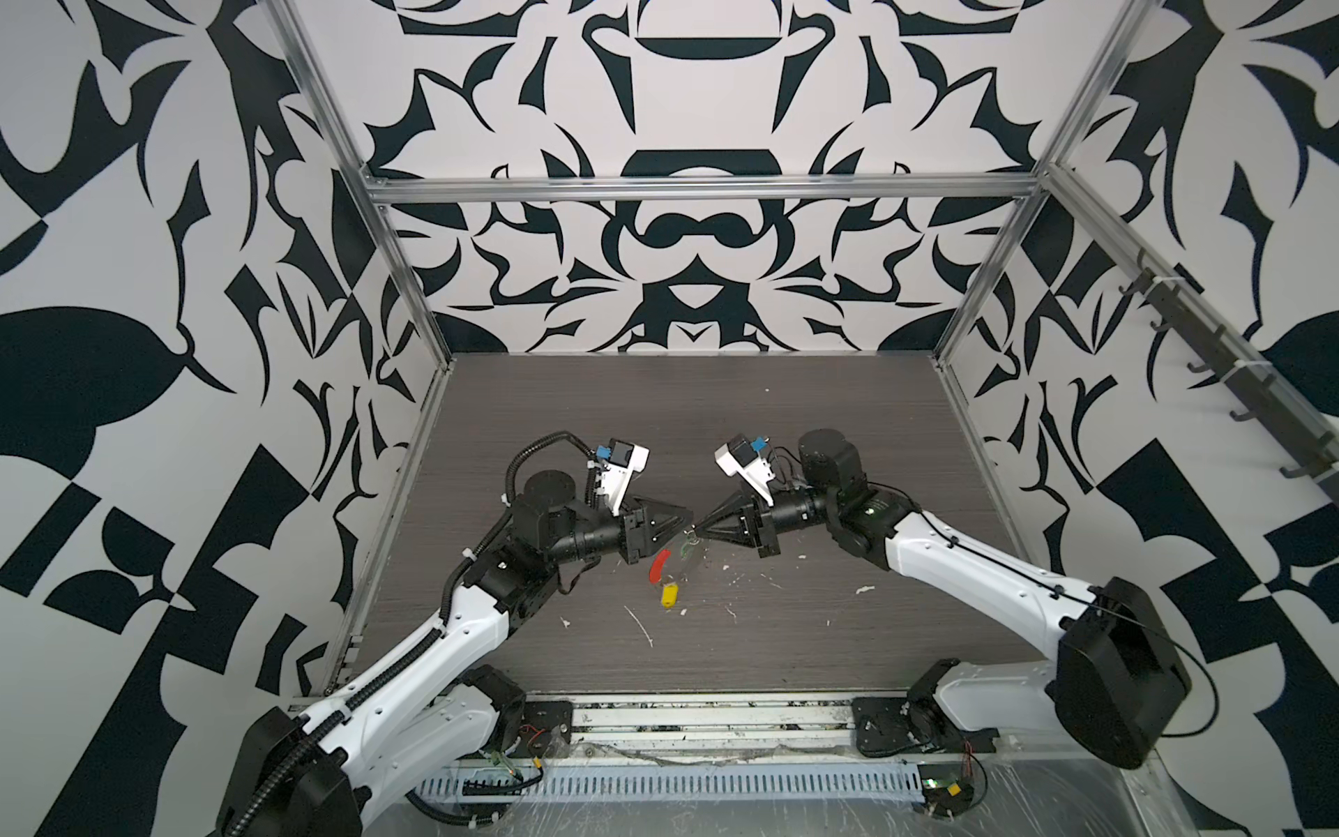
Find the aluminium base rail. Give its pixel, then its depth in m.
(599, 721), 0.766 m
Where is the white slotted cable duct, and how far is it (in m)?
(551, 784), 0.712 m
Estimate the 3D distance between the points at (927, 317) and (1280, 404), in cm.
67.1
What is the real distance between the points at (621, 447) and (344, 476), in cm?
57.7
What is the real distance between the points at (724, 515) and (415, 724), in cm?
40.9
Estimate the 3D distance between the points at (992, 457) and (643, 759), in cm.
89.3
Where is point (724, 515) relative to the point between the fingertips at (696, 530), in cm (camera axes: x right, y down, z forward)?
3.6, -2.5, -2.1
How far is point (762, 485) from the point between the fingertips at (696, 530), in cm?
10.7
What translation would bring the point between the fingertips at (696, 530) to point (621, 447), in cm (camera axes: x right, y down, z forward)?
-9.5, -11.4, -4.9
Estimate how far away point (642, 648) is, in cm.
83.4
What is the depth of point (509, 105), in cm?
85.8
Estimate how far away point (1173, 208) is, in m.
0.712
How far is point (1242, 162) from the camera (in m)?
0.629
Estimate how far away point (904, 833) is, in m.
0.681
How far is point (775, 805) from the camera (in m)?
0.694
